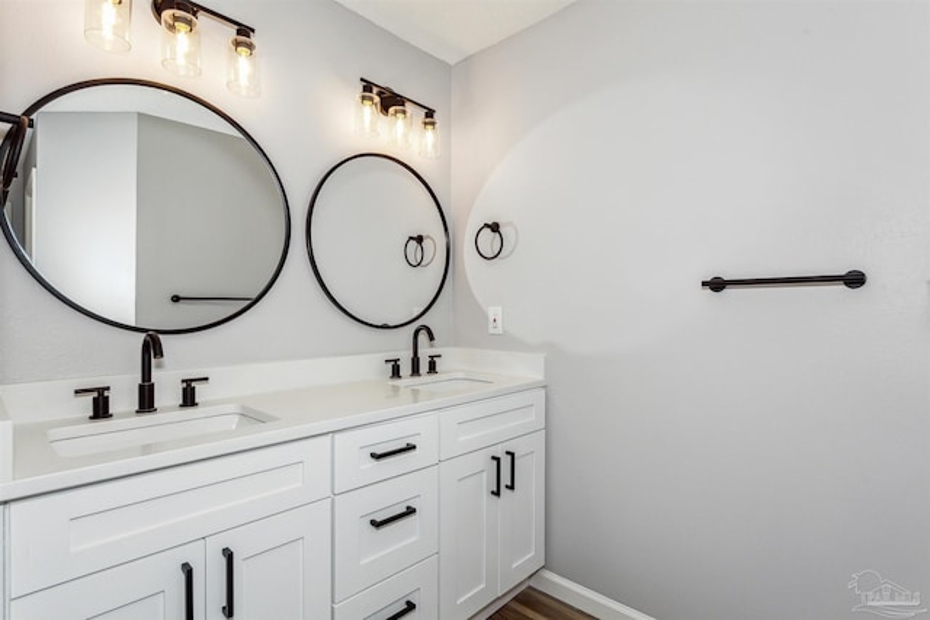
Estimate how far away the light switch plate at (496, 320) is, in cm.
220.9
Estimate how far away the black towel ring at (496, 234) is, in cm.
219.7
